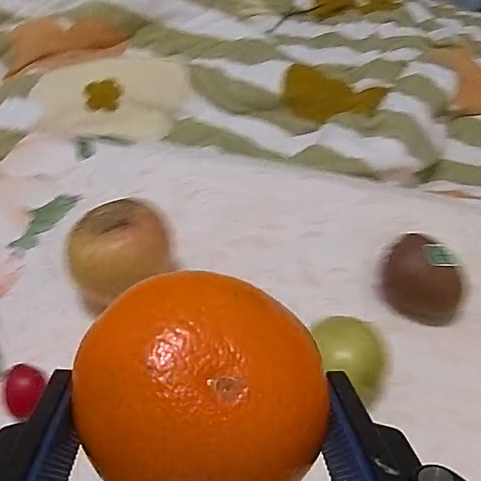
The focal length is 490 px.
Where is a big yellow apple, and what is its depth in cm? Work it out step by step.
Location: (120, 249)
Edge pixels: (69, 276), (165, 220)
Span in the image = √((165 − 69)² + (276 − 220)²) = 111 px
True span ≈ 7.0 cm
Distance = focal length × true span / span in the image = 490 × 7.0 / 111 = 30.9 cm
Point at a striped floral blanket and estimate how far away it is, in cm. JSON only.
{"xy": [196, 89], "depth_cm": 77.9}
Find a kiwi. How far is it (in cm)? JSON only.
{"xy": [424, 277], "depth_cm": 29.2}
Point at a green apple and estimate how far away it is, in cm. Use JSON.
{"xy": [348, 349], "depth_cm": 25.4}
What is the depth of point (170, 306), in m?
0.102
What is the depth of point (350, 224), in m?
0.369
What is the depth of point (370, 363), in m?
0.250
